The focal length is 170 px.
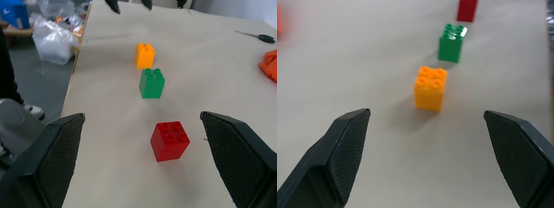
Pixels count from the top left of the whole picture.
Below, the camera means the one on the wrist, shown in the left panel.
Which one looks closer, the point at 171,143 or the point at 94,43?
the point at 171,143

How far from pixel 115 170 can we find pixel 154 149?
0.173 ft

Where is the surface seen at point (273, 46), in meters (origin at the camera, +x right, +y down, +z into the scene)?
(0.451, -0.185, 0.553)

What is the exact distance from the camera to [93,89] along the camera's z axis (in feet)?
0.92

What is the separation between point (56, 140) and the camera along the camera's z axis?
0.218ft

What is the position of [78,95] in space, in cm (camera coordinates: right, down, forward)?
(-8.9, -1.1, 26.5)

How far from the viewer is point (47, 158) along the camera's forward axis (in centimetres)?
5.8

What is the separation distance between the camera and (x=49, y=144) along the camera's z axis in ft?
0.21

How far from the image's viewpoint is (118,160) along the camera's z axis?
0.647ft

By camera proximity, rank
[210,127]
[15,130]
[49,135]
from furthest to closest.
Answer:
[15,130], [210,127], [49,135]

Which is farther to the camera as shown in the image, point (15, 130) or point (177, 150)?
point (15, 130)

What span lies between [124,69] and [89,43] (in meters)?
0.12

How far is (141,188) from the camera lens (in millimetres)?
177

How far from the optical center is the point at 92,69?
320 mm

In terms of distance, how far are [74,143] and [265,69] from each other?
1.560 feet

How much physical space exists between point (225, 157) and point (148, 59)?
0.28 meters

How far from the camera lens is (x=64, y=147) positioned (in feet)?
0.24

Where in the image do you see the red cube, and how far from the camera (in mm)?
[169,140], 181 mm
